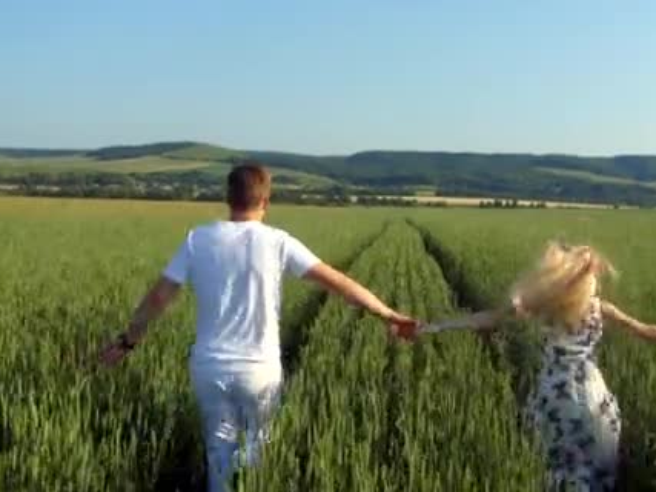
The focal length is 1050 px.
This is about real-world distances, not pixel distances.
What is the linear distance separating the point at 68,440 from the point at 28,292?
25.5 feet

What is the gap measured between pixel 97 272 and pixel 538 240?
50.9 feet

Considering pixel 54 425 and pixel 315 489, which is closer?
pixel 315 489

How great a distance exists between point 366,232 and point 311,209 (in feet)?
117

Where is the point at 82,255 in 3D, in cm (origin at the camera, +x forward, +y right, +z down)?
(1994, -461, 19)

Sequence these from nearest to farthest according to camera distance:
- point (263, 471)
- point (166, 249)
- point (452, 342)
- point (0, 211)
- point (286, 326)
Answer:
point (263, 471), point (452, 342), point (286, 326), point (166, 249), point (0, 211)

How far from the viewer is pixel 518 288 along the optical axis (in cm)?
554

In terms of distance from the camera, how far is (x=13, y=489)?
14.4ft

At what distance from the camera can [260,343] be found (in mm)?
4953

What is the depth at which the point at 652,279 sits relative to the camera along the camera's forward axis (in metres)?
15.9

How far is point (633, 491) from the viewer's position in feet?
19.8

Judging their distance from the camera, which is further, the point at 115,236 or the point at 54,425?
the point at 115,236

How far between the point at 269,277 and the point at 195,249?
372mm

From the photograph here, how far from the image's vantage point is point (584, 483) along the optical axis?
5657 millimetres

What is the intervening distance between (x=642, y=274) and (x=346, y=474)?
43.6ft

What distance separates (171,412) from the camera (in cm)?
605

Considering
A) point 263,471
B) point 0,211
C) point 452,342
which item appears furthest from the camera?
point 0,211

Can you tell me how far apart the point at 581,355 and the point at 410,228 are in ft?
127

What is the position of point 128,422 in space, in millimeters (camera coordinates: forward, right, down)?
(5753, -1083, 955)

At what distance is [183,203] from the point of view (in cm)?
7319

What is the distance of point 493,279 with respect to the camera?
1596 cm

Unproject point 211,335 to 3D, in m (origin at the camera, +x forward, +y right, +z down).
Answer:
(4.98, -0.55, 0.42)
